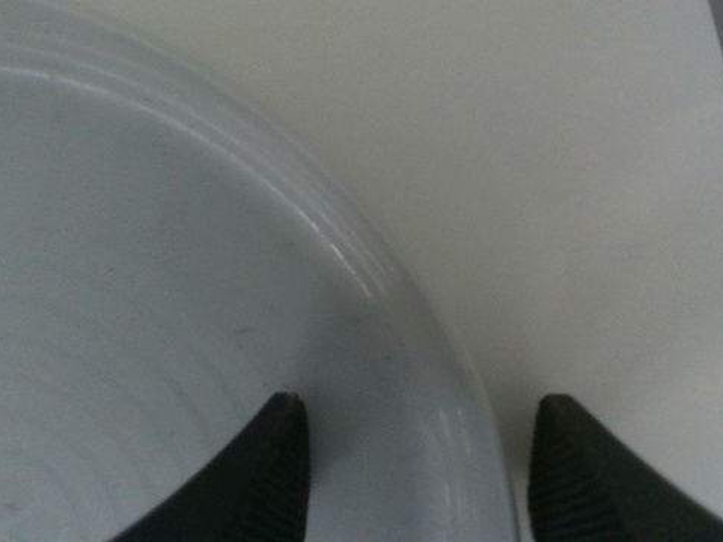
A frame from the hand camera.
- What's the z-distance of point <317, 478> from the camera?
- 0.129 m, roughly.
- depth of point <657, 243>
- Point <657, 243> sits about 0.124 m away.
- Can you estimate how far point <657, 243> is from point <71, 276>?
- Roughly 0.107 m in a straight line.
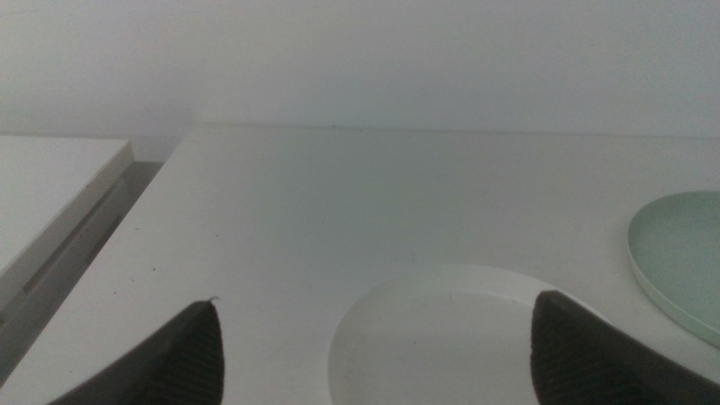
- What's the z-distance of point <246, 298> from the camera?
- 0.360 m, roughly.
- depth of point <303, 92>
- Point <303, 92> sits about 0.597 m away.
- Can you estimate how far point <482, 350> is from point <658, 136>?
- Roughly 0.441 m in a straight line.
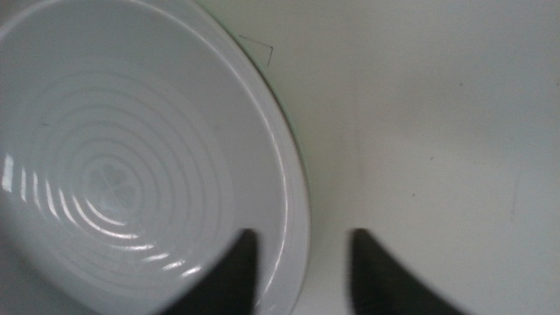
- What's the z-distance of point <100, 219> from the camera?
- 0.197 m, roughly.
- depth of point <465, 80>
- Point <465, 80> sits about 0.140 m away.
- Can you estimate how far point <122, 247> is from point <471, 71>?
- Roughly 0.174 m in a straight line.
